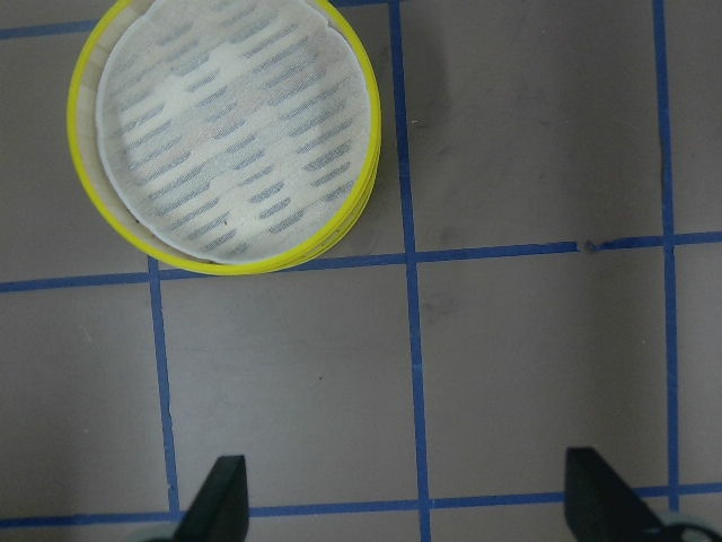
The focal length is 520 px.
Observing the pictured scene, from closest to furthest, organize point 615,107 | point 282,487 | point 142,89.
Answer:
point 142,89
point 615,107
point 282,487

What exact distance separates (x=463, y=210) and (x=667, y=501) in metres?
0.34

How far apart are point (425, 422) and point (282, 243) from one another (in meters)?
0.23

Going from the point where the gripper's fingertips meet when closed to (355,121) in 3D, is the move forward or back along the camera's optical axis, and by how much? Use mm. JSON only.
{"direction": "forward", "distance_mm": 231}

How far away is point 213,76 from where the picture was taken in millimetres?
396

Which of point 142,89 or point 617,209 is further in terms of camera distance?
point 617,209

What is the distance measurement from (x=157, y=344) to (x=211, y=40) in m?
0.28

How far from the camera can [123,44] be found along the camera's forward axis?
384mm

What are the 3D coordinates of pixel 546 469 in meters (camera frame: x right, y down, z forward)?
(0.171, 0.193, 0.498)

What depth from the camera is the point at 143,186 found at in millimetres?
401

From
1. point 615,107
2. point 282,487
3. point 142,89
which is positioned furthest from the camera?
point 282,487

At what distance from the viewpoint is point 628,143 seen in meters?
0.47

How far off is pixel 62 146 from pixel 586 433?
564mm

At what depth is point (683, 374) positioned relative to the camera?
1.600 ft

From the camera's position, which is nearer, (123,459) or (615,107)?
(615,107)

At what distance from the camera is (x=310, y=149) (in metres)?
0.40

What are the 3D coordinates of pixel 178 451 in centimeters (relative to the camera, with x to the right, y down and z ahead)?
(-18.4, 17.9, 50.7)

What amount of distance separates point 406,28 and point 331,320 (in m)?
0.28

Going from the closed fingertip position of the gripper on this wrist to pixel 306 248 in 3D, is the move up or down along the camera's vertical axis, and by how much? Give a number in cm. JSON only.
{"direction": "up", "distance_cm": 7.3}

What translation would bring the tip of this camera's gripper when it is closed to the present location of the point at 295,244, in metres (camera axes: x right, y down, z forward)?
(-0.067, -0.078, 0.241)

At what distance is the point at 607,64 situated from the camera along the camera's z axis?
18.46 inches

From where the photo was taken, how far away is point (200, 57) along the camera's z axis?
1.295ft

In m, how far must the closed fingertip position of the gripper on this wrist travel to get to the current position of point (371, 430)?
0.35

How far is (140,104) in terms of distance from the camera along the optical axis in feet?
1.30

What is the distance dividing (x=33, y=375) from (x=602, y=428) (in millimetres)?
551

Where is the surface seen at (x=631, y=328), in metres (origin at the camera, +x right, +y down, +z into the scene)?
(0.246, 0.056, 0.486)

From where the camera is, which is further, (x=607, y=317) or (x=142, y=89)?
(x=607, y=317)
